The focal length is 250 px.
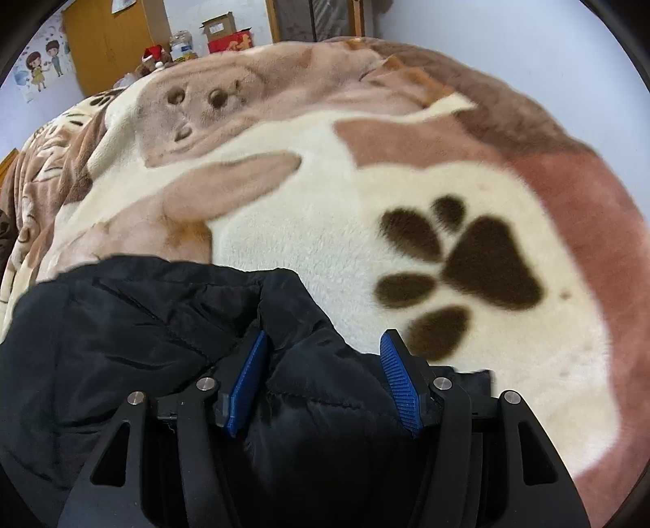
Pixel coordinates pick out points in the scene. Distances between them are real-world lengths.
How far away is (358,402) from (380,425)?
14mm

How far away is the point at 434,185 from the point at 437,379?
0.153 meters

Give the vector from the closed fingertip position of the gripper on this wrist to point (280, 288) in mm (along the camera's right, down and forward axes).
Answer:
(-25, -28, 9)

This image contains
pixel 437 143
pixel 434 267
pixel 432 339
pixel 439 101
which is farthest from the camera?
pixel 439 101

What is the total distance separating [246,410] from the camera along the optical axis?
0.253ft

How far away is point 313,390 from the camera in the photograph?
10.3 centimetres

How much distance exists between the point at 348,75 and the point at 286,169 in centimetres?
30.5

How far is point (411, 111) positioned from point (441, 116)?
0.139 ft

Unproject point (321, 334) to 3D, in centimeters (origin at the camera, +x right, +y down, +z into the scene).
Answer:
(-0.1, 3.1, 12.4)

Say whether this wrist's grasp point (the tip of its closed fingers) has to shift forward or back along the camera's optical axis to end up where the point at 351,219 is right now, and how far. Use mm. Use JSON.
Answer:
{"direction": "forward", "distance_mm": 41}

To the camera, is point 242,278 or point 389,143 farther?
point 389,143

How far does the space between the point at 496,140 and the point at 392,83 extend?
22.0 centimetres

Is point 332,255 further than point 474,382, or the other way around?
point 332,255

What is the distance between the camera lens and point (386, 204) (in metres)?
0.172

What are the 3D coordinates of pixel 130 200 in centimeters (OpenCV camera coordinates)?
(-25.5, -9.7, 24.9)

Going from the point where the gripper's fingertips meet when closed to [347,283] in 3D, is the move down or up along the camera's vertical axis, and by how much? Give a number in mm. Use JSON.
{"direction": "up", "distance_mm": 31}

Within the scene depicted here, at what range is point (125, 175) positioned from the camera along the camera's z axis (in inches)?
11.21

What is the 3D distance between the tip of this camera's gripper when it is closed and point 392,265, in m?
0.063

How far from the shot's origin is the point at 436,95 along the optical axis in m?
0.258

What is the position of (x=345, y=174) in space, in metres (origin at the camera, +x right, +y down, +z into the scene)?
(0.019, -0.082, 0.195)

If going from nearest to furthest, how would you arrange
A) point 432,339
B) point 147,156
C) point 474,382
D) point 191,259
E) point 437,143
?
point 474,382 → point 432,339 → point 191,259 → point 437,143 → point 147,156

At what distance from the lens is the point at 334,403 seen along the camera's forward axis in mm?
98

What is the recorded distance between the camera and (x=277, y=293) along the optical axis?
0.136 meters

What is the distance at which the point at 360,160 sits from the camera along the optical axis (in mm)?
203

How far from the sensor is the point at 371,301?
0.144 metres

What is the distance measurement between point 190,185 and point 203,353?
0.617 ft
